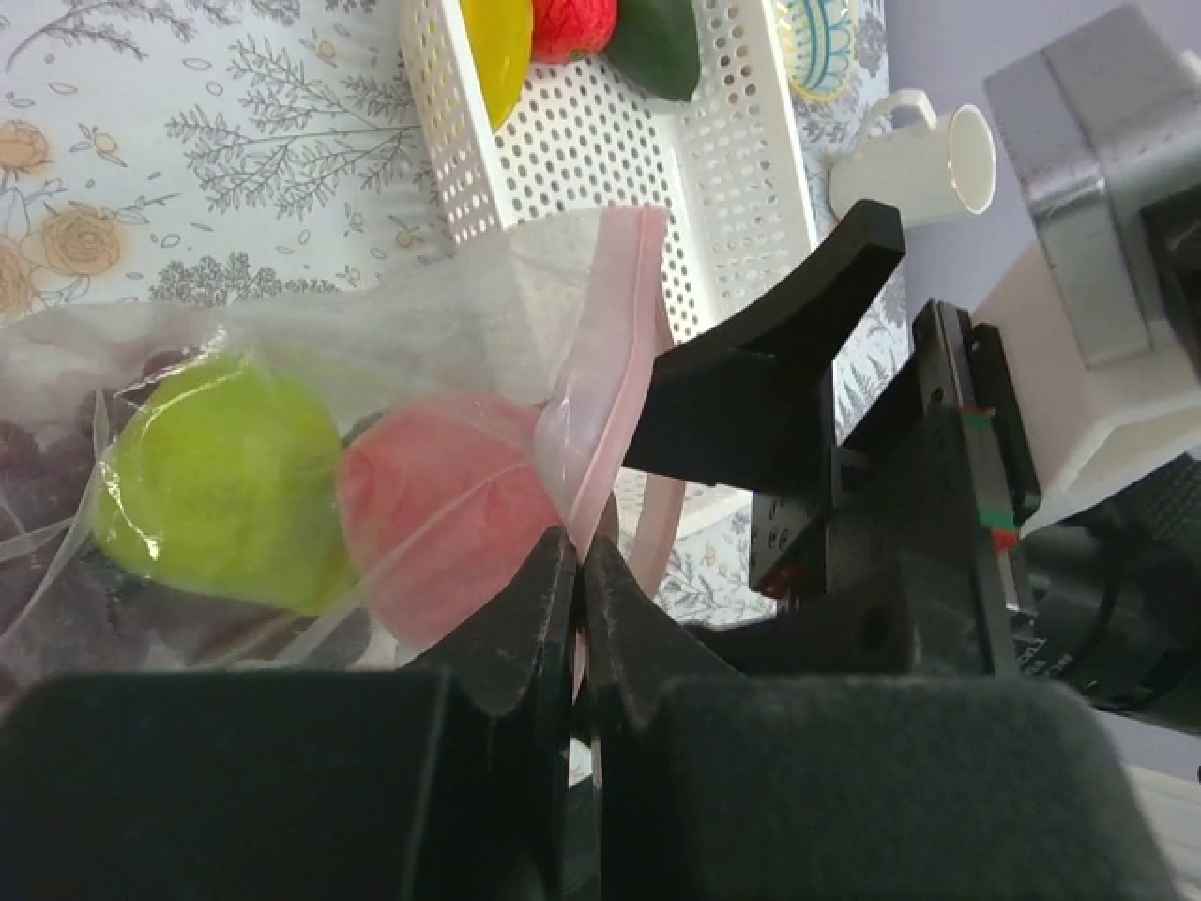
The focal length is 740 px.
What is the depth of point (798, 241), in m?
0.48
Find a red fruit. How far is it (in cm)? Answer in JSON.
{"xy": [573, 29], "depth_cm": 38.9}
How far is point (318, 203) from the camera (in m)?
0.36
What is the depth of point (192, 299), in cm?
32.7
